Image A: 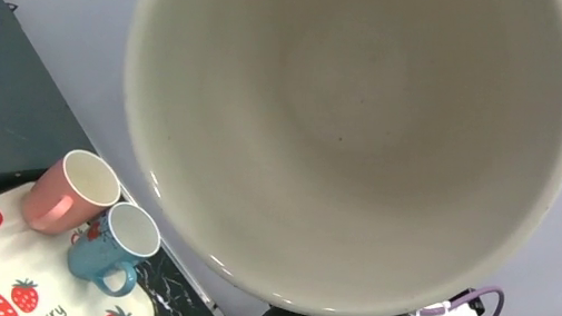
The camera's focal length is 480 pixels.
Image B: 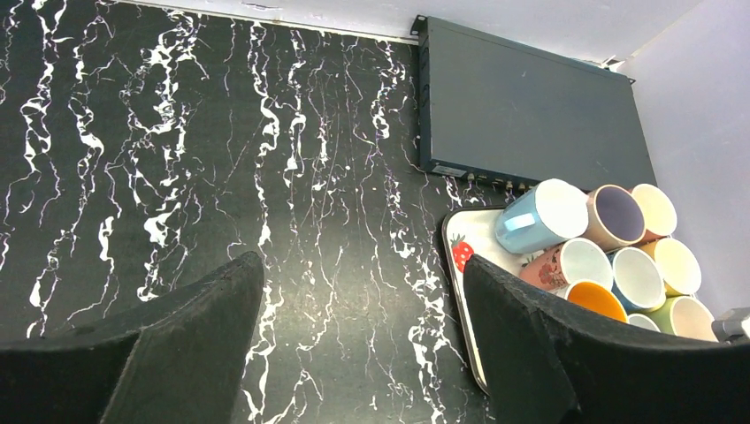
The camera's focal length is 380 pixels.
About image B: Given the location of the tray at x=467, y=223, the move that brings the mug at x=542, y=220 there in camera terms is 7 centimetres left, 1 centimetre down and 10 centimetres forward.
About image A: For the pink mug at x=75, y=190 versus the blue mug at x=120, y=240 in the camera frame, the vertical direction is up.
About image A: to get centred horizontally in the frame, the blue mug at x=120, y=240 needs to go right.
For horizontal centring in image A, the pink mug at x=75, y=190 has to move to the right.
